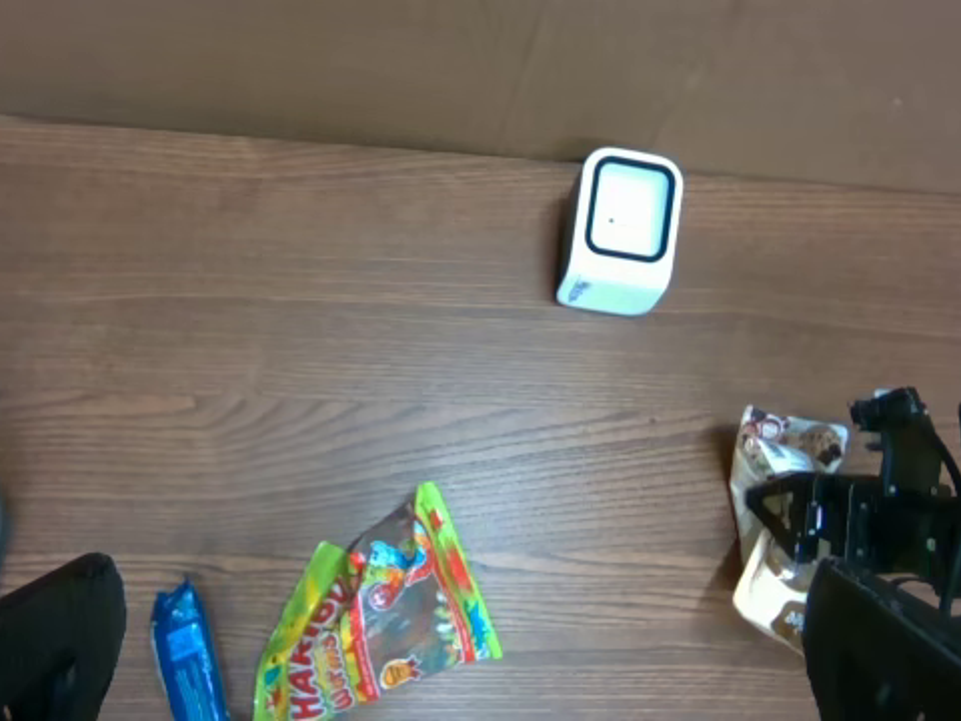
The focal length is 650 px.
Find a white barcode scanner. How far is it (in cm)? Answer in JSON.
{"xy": [629, 189], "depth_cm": 55.1}
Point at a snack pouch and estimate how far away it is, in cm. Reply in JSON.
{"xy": [385, 619], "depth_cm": 44.4}
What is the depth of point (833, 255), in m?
0.662
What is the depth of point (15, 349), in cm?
51.6
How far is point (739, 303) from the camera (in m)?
0.627
